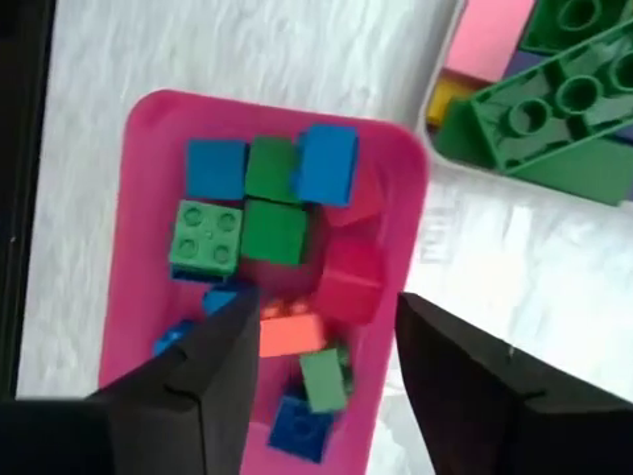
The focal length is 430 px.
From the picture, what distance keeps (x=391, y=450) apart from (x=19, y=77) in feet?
1.014

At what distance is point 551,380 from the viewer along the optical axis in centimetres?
6.5

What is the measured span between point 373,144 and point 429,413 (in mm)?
120

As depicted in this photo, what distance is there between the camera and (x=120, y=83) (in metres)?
0.243

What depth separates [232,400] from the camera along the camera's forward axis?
74 mm

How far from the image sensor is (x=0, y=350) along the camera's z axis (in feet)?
0.898

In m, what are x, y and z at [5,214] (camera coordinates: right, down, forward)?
(-0.197, -0.015, 0.261)

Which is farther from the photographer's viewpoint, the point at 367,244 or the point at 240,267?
the point at 240,267

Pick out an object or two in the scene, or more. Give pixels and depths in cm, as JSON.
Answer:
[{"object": "red tray", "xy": [127, 264], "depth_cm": 19.3}]

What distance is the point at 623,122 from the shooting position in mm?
144

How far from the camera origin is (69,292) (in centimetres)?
26.2

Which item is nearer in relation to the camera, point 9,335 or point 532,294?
point 532,294

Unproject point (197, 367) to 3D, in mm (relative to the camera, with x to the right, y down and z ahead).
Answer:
(-18, 20, 65)

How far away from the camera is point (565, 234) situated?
0.749 feet

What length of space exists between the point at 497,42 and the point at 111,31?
0.669 feet

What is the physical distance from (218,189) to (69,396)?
18.1 cm

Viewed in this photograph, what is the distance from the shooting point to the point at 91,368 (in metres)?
0.267

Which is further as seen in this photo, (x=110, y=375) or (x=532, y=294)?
(x=532, y=294)
